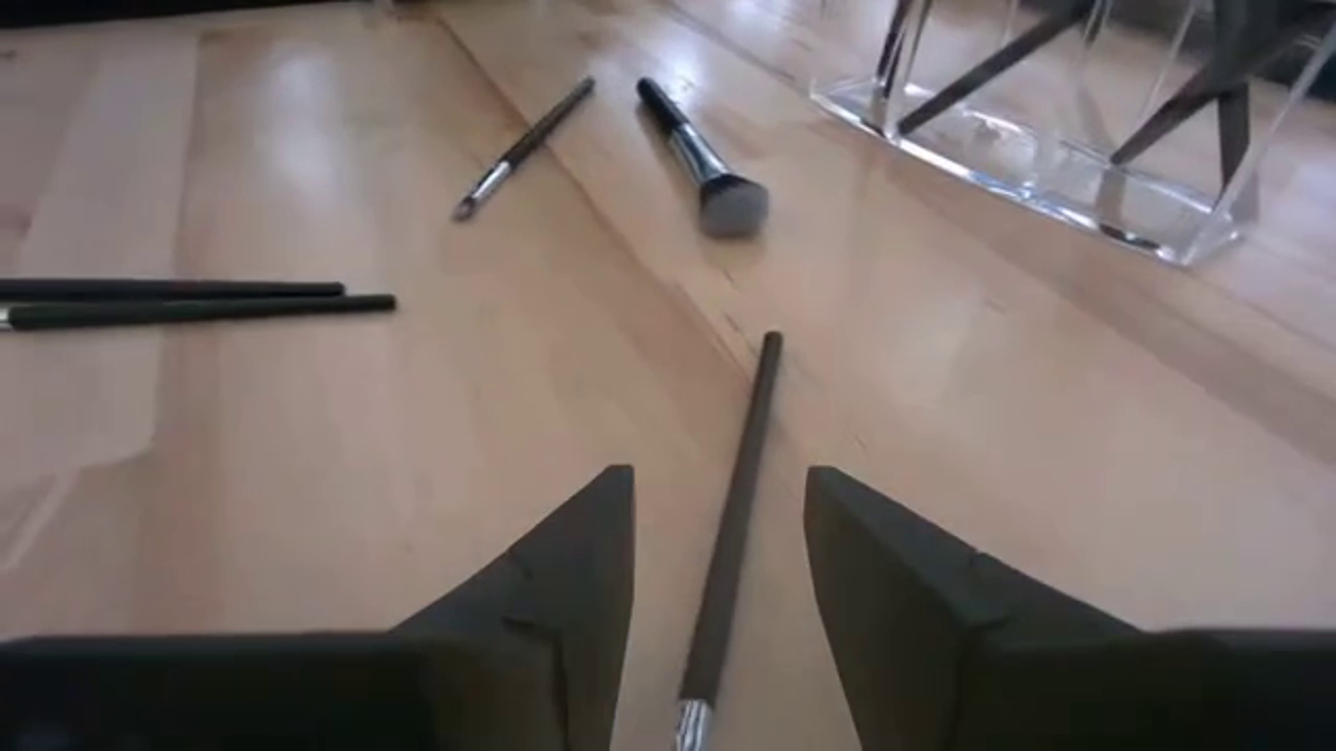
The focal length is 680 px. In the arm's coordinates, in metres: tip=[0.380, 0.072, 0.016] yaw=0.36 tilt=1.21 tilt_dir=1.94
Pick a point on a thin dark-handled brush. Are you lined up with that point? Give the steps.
Thin dark-handled brush: at (706, 656)
Spot straight below the gripper: (717, 609)
Offset right in the picture ~ -0.004 m
Offset up in the picture ~ -0.009 m
Picture right, in the arm's axes = (cos(yaw), sin(yaw)) = (cos(0.36), sin(0.36)) = (0.936, 0.352)
Picture up, in the arm's axes = (-sin(yaw), cos(yaw)) = (-0.352, 0.936)
Move = offset right * picture right + offset up * picture up = -0.004 * (0.936, 0.352) + (-0.009) * (-0.352, 0.936) = (-0.001, -0.010) m
Target = tip + move = (0.380, 0.072) + (-0.001, -0.010) = (0.379, 0.062) m
Length of the move = sqrt((-0.001)**2 + (-0.010)**2) = 0.010 m
Lined up (within 0.02 m)? 0.010 < 0.02, so yes
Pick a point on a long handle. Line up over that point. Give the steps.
Long handle: at (49, 316)
Spot straight below the gripper: (717, 609)
Offset right in the picture ~ -0.193 m
Offset up in the picture ~ 0.089 m
Picture right, in the arm's axes = (cos(yaw), sin(yaw)) = (cos(0.36), sin(0.36)) = (0.936, 0.352)
Picture up, in the arm's axes = (-sin(yaw), cos(yaw)) = (-0.352, 0.936)
Move = offset right * picture right + offset up * picture up = -0.193 * (0.936, 0.352) + 0.089 * (-0.352, 0.936) = (-0.212, 0.015) m
Target = tip + move = (0.380, 0.072) + (-0.212, 0.015) = (0.168, 0.087) m
Length of the move = sqrt((-0.212)**2 + 0.015**2) = 0.213 m
Lined up to begin with (within 0.02 m)? 0.213 >= 0.02, so no
